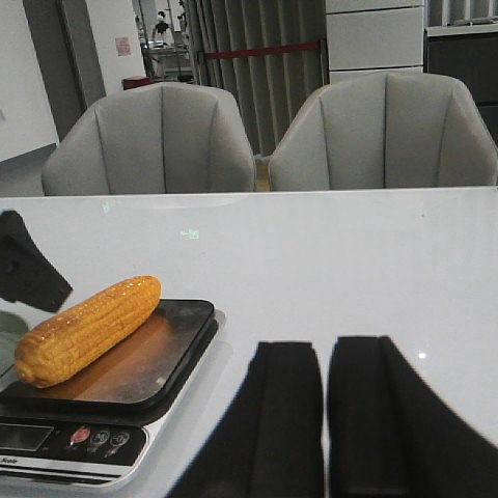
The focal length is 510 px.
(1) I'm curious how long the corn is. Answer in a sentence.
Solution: Along its longest axis, the corn measures 5.2 inches.
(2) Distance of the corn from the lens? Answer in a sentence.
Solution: The image puts the corn at a depth of 15.4 inches.
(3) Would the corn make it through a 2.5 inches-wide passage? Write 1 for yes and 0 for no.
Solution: 1
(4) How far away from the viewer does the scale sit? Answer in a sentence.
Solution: The image puts the scale at a depth of 15.5 inches.
